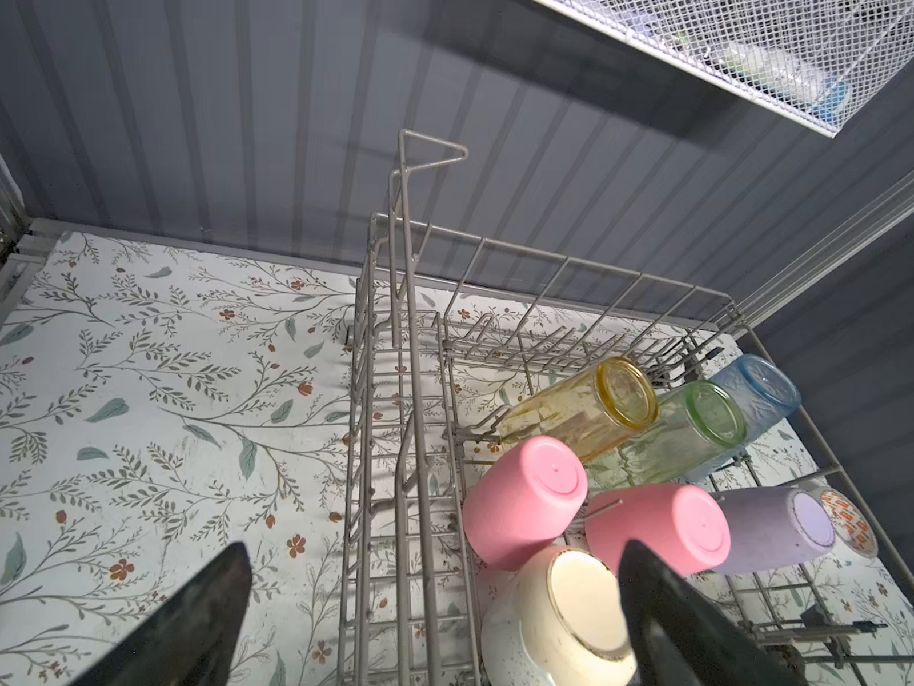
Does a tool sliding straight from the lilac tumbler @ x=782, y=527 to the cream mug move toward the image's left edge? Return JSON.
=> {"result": "yes"}
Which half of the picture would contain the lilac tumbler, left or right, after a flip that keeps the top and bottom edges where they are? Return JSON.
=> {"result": "left"}
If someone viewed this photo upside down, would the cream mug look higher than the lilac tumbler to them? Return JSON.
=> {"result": "yes"}
